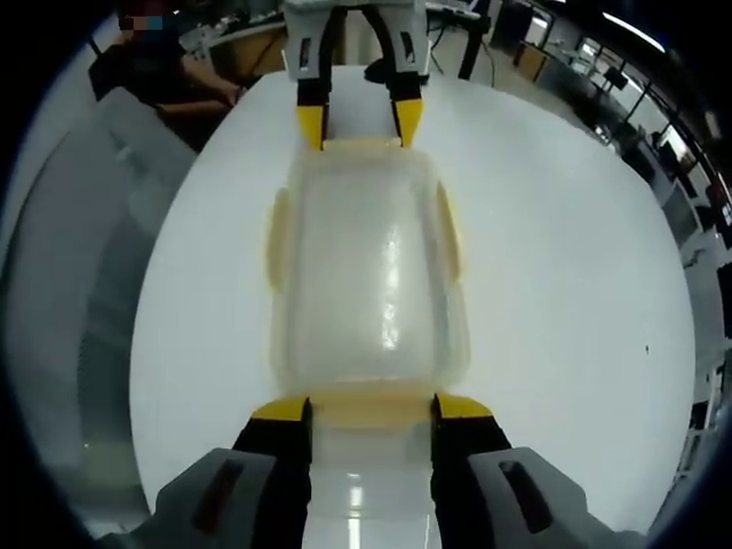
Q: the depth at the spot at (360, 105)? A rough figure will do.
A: 24 centimeters
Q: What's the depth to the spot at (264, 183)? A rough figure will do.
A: 19 centimeters
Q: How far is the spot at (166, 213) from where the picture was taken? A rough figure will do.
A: 18 centimeters
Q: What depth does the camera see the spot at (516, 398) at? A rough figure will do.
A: 14 centimeters
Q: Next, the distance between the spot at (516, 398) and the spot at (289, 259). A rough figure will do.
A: 19 centimeters
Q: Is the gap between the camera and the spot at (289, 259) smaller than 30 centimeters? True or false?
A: True
